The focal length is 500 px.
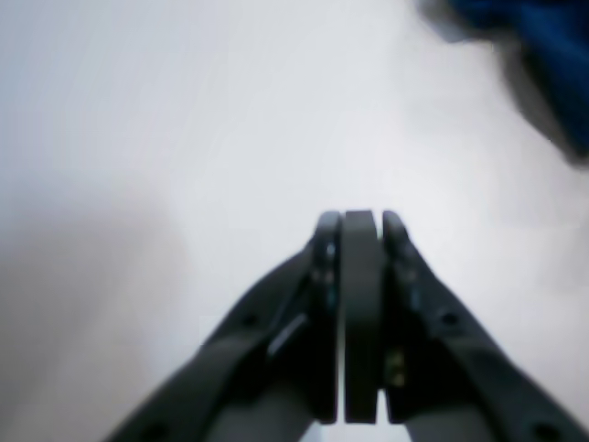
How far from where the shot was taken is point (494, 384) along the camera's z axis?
64 millimetres

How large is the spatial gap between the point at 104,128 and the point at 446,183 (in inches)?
5.29

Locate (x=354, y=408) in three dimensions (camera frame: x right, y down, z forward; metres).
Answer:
(0.012, 0.038, 0.097)

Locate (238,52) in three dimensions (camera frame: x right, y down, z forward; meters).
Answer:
(-0.021, -0.066, 0.210)

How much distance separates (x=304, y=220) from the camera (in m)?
0.19

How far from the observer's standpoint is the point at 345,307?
9.5cm

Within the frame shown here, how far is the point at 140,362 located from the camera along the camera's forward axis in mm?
183

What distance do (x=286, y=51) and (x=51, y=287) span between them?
128 mm

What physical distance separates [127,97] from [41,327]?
9.4 cm

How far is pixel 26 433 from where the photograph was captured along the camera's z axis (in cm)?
18.3

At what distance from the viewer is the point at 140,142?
0.20 meters

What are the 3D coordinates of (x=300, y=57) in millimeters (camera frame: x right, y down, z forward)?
(3, -64, 206)

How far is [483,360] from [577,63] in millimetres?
148

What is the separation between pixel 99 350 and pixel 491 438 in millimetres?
162

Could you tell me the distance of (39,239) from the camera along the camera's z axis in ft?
0.66

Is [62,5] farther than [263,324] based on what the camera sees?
Yes

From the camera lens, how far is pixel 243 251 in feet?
0.62

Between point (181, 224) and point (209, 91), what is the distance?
5.4 centimetres

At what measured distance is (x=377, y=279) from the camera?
9.6cm

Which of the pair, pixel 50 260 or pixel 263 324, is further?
pixel 50 260
